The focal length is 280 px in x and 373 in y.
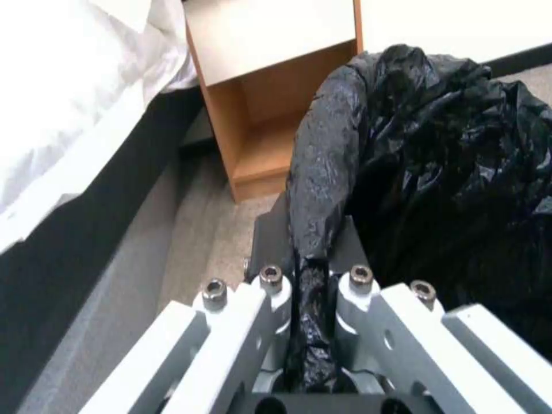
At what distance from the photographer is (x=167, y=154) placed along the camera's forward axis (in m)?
0.679

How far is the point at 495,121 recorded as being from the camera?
0.172 meters

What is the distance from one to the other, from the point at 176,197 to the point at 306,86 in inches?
20.67

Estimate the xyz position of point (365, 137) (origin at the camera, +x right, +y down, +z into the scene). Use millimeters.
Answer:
(49, -29, 154)

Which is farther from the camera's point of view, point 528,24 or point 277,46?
point 528,24

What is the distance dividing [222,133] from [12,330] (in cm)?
53.5

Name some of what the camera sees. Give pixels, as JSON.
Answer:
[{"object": "black liner", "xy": [311, 322]}]

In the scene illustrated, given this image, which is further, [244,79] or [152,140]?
[244,79]

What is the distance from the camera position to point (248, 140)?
0.941m

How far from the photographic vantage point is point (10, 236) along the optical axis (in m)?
0.280

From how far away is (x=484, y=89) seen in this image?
17.0cm

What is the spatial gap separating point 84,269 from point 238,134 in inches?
21.61

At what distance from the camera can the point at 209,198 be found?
896 millimetres

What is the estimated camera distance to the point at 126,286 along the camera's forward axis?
1.724 ft

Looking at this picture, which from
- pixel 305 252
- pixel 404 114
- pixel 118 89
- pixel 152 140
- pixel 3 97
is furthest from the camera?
pixel 152 140

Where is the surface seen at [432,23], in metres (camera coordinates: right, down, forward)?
(0.481, -0.428, 0.856)

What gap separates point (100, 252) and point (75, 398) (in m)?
0.163

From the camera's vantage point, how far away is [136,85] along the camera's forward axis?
478 millimetres
